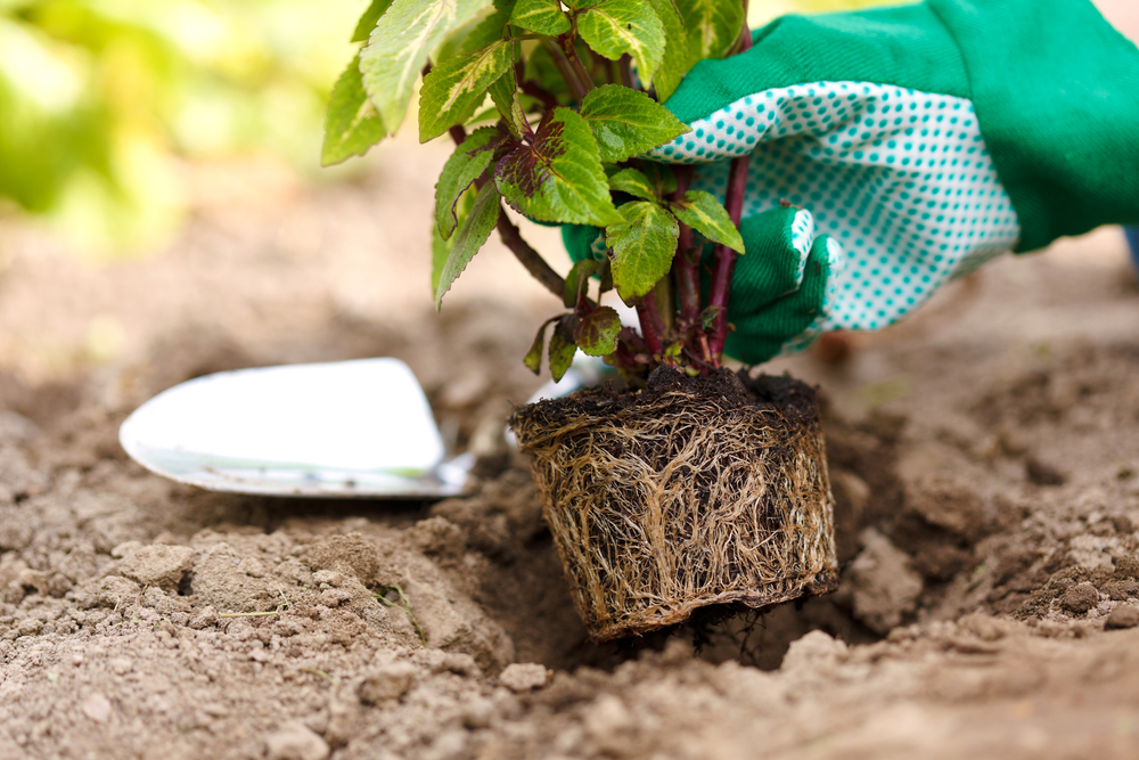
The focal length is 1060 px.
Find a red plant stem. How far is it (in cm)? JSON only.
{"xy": [727, 259], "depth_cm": 35.3}
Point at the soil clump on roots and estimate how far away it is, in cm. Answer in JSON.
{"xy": [683, 497], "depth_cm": 32.4}
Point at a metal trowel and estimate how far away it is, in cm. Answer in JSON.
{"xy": [310, 432], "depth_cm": 43.3}
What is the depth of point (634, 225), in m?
0.312
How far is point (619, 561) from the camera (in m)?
0.327
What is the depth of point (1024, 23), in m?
0.368
